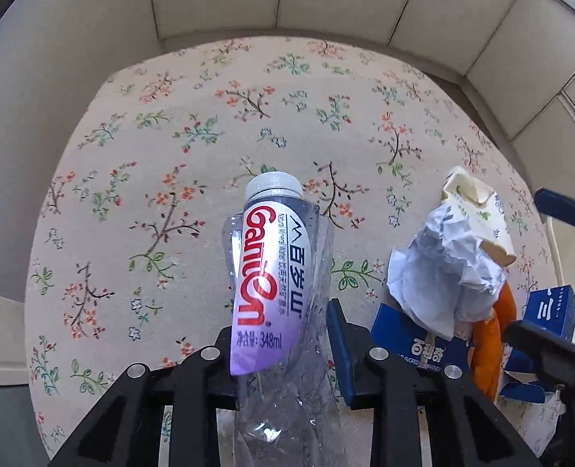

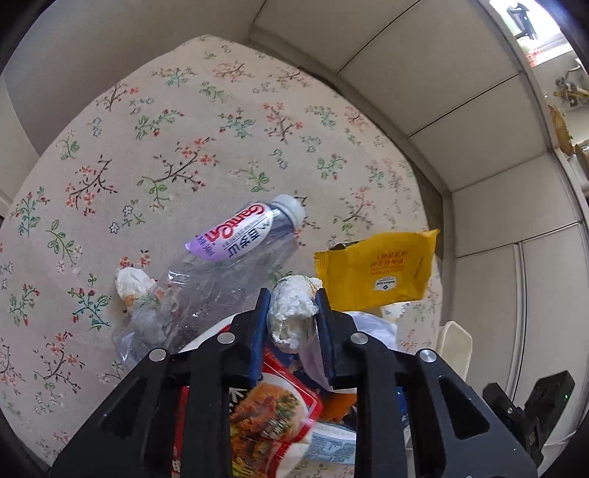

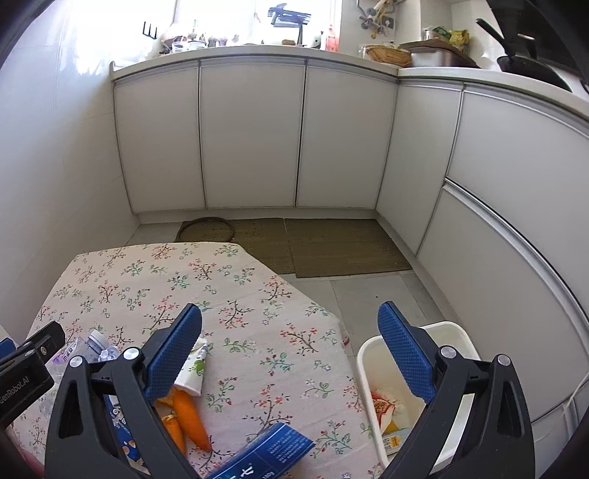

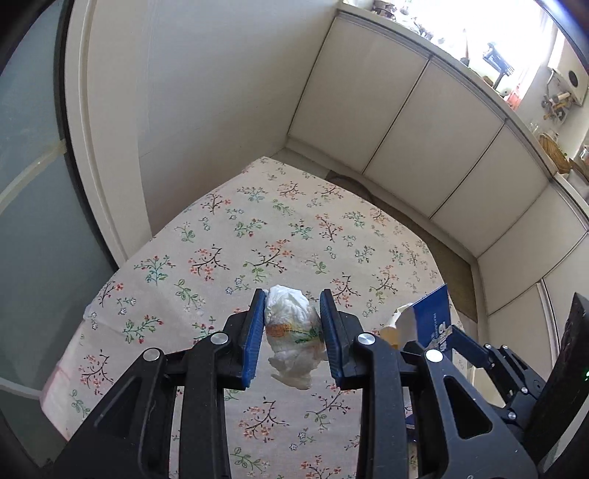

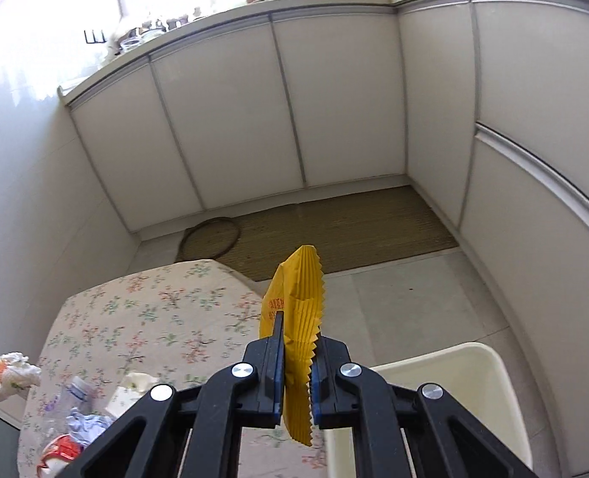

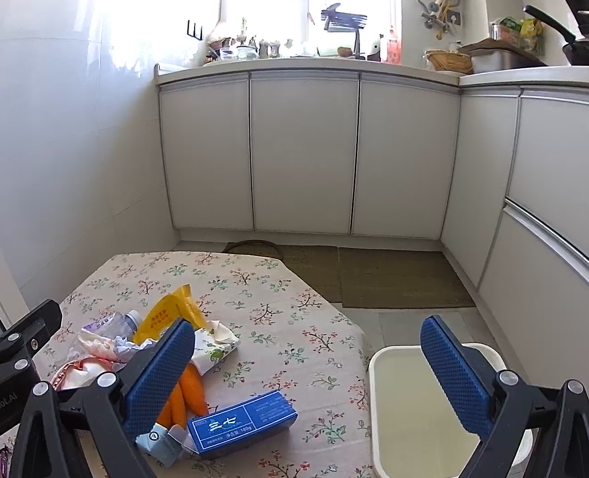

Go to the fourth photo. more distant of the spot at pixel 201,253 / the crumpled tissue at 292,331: The spot at pixel 201,253
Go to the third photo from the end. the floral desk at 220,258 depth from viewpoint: 306 mm
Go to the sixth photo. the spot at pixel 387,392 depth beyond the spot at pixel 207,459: 143 mm
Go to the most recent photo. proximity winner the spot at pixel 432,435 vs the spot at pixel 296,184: The spot at pixel 432,435
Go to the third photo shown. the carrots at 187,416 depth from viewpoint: 176 mm
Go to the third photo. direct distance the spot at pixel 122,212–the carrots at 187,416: 982 mm
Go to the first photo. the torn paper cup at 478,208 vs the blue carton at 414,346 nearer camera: The blue carton
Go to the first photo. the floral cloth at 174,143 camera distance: 180 mm
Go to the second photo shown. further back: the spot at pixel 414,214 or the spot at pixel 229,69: The spot at pixel 414,214
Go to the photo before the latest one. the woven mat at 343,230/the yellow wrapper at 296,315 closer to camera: The yellow wrapper
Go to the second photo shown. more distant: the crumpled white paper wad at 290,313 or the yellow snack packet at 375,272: The yellow snack packet
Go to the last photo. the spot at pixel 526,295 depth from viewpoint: 496 mm
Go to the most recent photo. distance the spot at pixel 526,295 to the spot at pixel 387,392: 457 mm
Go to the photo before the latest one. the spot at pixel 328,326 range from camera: 610 mm
